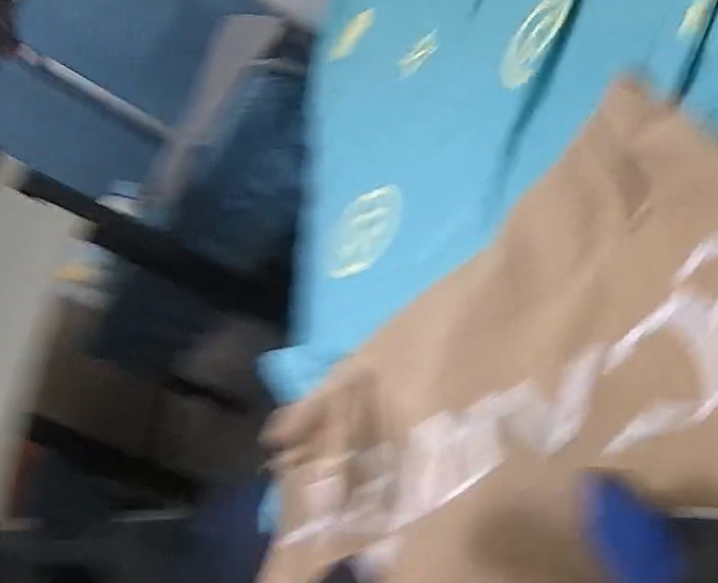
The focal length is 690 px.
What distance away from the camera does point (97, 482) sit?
1625 mm

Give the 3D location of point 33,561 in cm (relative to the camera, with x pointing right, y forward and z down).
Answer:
(-4.2, 7.5, 3.3)

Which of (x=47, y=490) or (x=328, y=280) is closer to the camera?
(x=328, y=280)

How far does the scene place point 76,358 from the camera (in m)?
1.895

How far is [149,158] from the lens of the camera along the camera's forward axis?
5.376 ft

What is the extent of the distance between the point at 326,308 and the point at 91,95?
130.7 cm

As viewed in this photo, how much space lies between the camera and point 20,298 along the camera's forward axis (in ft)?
2.721

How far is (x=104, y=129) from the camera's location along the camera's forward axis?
1.595 metres

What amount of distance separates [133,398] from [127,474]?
1.662ft

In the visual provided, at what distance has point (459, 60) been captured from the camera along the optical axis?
560 mm

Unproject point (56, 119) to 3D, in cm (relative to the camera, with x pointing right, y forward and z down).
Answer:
(-76.4, 157.9, -43.4)

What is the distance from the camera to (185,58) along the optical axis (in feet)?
4.888

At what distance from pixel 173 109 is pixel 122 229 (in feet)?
2.217

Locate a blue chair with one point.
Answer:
(121,52)

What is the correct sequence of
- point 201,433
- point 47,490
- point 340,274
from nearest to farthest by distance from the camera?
point 340,274 < point 47,490 < point 201,433

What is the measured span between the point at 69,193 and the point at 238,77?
418 mm

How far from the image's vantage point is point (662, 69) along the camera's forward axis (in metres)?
0.323

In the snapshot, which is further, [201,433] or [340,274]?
[201,433]
